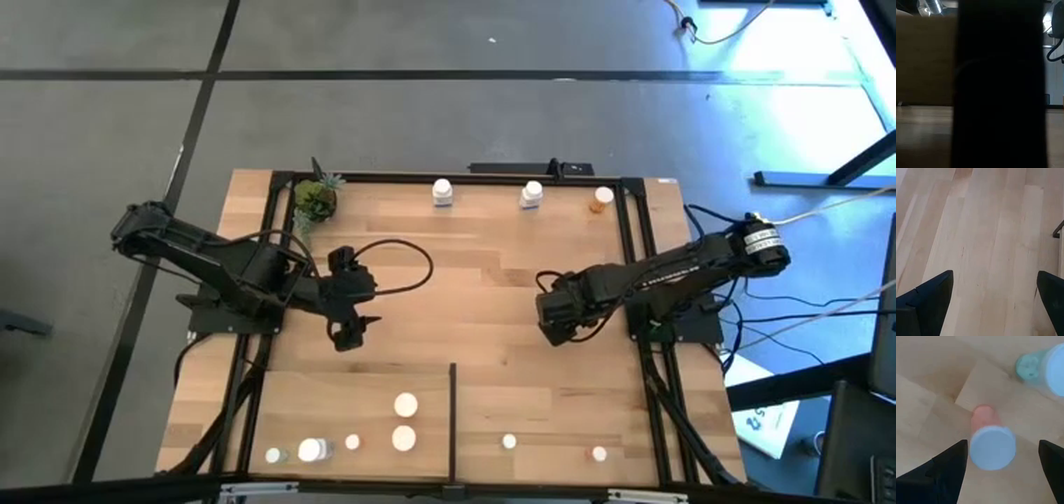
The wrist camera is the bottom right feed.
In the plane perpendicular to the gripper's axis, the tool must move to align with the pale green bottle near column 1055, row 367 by 1.8 cm to the right and 5.3 cm up.
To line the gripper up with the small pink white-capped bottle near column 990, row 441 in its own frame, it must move 1.5 cm up.
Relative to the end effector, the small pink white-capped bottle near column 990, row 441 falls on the left.
